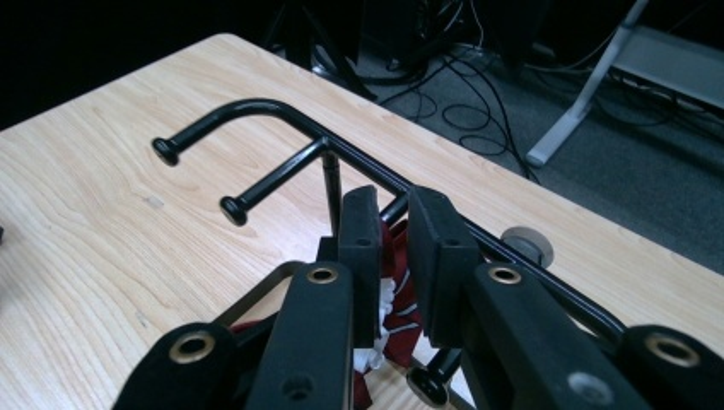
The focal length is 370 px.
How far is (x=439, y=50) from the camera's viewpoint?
5.422ft

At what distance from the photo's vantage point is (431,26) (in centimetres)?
162.2

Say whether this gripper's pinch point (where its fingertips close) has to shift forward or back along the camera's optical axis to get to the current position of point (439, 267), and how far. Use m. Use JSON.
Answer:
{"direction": "back", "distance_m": 0.035}

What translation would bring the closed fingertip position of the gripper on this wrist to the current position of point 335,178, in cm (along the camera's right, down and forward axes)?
(-2.1, -1.9, 6.3)

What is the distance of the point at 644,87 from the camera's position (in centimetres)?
157.7

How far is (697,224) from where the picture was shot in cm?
115.5

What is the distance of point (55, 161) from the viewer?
0.408 m

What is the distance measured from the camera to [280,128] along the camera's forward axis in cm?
44.9

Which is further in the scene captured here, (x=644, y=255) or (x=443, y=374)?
(x=644, y=255)

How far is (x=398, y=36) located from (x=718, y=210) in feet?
4.149

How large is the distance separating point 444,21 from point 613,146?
2.848ft

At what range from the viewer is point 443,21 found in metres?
1.641

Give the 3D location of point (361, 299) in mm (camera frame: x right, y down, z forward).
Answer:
(0, 20, 79)

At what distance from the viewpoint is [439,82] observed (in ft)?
5.262

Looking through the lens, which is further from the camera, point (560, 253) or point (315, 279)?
point (560, 253)

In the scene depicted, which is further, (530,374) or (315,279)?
(315,279)

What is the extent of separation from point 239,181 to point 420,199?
33.0 cm

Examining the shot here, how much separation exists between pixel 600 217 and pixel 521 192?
0.259ft

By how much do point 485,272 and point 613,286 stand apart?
327 millimetres

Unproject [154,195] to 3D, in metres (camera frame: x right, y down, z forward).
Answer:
(-0.213, -0.009, 0.380)

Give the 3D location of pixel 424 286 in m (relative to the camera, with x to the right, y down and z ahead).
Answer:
(0.014, 0.018, 0.084)

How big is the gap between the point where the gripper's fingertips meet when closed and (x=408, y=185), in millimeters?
18

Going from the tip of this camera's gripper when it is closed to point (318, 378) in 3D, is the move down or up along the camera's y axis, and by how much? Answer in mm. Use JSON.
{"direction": "down", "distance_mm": 17}

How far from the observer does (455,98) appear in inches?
60.78

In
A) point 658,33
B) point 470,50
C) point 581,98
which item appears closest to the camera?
point 658,33

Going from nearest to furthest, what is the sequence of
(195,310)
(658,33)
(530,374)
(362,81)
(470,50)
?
(530,374)
(195,310)
(658,33)
(362,81)
(470,50)

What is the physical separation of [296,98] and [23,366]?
374 mm
